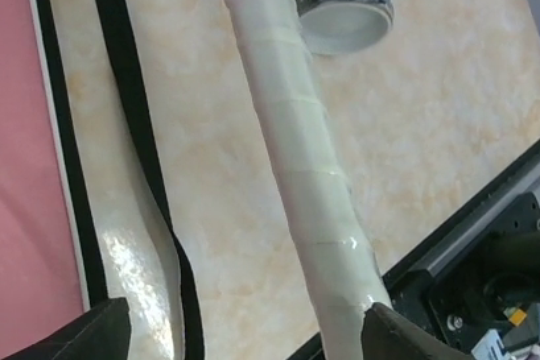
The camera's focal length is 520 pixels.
Q1. Looking at this frame, should the TCP go left to align with the handle seen at (304, 197)?
A1. no

Q2. Estimate the distance between the camera and the handle seen at (304, 197). Tell me briefly.
A2. Roughly 164mm.

